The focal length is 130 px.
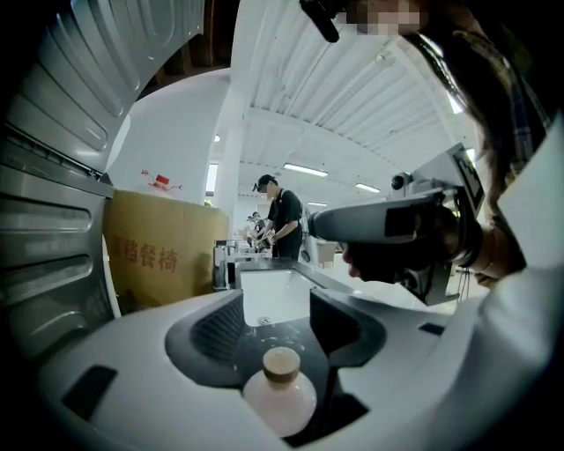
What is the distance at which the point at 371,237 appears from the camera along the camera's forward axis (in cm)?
8.5

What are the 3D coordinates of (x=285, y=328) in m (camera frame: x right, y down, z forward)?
(0.009, 0.216, 0.242)

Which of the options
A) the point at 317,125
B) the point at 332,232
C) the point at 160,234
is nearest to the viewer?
the point at 332,232

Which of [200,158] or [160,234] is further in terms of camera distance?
[200,158]

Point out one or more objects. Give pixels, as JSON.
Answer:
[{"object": "cardboard box", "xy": [155, 256]}, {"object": "bottle", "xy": [280, 399]}]

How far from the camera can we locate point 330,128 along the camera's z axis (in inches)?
79.72

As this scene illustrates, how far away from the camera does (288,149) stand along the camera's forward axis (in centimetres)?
280.8

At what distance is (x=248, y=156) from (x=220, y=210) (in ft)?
10.491

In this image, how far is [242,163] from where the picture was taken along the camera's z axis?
3384 mm

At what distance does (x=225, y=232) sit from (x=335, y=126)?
2.574 meters

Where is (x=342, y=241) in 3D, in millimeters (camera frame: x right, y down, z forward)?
(46, 12, 95)

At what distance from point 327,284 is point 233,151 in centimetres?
214.6

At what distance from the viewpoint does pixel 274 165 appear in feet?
11.806

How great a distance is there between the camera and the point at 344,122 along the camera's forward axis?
6.038ft

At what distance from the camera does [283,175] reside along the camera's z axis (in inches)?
156.69

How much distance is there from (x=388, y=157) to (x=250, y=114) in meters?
3.260

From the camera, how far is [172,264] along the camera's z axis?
1.307 ft

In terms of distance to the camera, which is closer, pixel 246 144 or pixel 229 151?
pixel 229 151
